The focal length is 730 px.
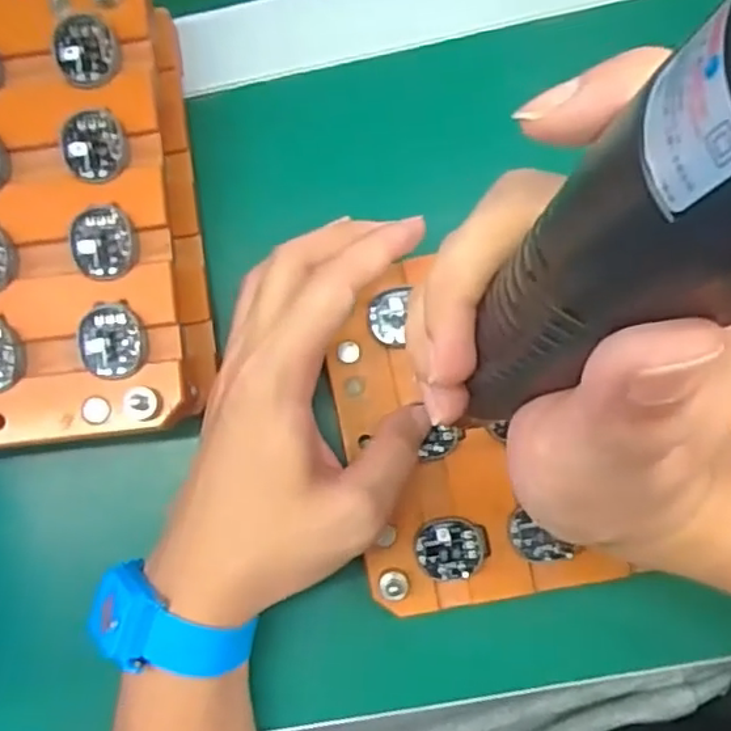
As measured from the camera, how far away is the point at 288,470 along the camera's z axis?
0.252 meters

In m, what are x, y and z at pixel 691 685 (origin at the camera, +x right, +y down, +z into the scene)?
(0.174, 0.172, 0.397)

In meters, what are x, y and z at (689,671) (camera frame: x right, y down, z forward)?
(0.173, 0.165, 0.398)

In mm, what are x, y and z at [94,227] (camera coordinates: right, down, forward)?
(-107, -54, 284)

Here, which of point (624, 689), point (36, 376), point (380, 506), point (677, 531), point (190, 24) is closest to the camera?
point (677, 531)

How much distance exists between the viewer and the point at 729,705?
1.251 ft

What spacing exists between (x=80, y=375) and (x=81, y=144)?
9.2 cm

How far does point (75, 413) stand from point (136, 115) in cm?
12.2

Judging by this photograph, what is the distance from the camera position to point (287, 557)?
9.92 inches

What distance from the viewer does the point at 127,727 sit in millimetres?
270

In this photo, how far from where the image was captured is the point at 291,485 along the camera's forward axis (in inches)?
9.92

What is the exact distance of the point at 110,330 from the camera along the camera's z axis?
280 mm

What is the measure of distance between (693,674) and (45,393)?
35.9 cm

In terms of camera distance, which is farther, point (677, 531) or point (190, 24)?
point (190, 24)

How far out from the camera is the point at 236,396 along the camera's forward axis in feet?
0.845

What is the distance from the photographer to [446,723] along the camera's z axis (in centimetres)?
38.6

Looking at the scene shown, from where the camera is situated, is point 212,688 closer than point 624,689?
Yes

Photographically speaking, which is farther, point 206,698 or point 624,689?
point 624,689

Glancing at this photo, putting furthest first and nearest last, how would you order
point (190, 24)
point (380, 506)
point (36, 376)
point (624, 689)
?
1. point (624, 689)
2. point (190, 24)
3. point (36, 376)
4. point (380, 506)

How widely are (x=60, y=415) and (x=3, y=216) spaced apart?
8.4 centimetres

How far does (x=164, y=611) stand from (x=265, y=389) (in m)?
0.088

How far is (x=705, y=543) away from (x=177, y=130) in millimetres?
267

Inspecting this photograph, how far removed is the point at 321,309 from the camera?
26.1cm
